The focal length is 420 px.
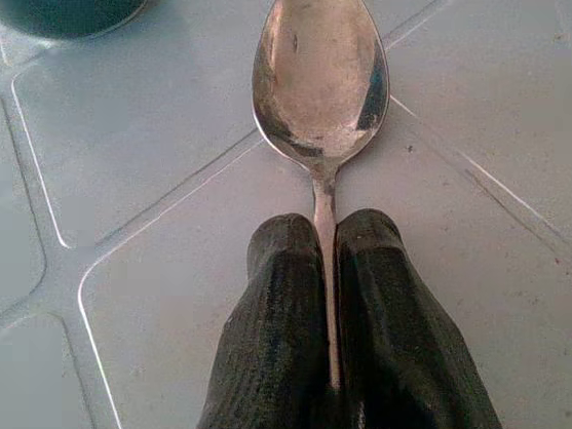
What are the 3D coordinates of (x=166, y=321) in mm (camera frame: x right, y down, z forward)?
(-29, 26, 99)

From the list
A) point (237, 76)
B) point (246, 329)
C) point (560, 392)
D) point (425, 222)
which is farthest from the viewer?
point (237, 76)

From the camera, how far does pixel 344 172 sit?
0.119 meters

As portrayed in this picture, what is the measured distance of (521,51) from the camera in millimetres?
131

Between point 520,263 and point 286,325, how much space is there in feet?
0.226

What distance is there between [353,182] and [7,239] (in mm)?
98

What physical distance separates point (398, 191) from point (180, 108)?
0.074m

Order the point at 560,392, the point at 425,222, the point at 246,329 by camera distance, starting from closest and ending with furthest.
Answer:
the point at 246,329
the point at 560,392
the point at 425,222

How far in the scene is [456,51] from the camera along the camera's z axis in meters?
0.133

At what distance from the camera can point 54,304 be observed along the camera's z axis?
0.106 m

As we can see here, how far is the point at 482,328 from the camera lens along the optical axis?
3.68 inches

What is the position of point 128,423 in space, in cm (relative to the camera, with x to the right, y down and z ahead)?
(-3.4, 4.5, 8.8)

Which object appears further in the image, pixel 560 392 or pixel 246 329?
pixel 560 392

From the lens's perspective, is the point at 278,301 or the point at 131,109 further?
the point at 131,109

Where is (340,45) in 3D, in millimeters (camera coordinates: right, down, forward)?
(16, -50, 121)

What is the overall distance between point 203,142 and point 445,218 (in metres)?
0.072

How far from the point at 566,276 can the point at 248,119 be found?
0.094 metres

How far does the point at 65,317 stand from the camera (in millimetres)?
103

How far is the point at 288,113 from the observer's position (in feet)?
0.404

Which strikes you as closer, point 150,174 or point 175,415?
point 175,415

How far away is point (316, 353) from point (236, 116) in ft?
0.278

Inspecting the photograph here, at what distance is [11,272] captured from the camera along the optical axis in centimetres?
10.8

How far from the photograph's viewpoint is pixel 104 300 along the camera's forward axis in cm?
10.6
